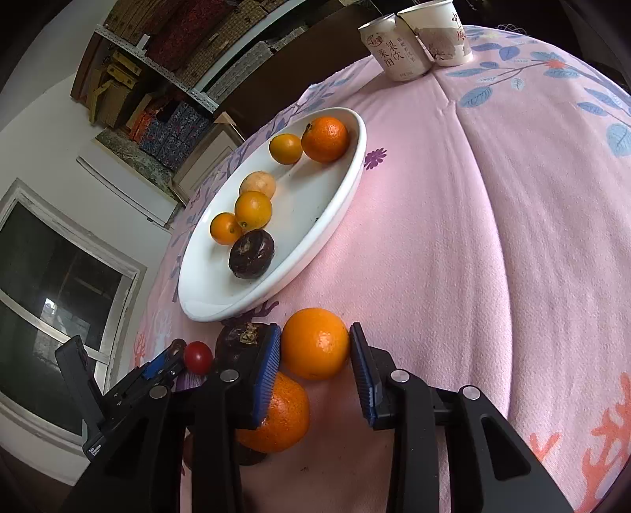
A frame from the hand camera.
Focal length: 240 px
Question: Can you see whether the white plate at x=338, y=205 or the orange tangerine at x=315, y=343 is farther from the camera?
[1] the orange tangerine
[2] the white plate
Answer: 2

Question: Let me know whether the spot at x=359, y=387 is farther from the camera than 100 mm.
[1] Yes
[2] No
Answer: 2

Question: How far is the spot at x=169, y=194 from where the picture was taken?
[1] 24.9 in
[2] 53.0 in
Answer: 2

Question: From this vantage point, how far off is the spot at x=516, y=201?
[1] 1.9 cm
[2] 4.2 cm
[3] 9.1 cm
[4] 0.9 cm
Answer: 3

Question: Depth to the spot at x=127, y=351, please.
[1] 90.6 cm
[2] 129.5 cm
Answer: 1

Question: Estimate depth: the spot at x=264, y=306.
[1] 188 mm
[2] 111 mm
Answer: 1

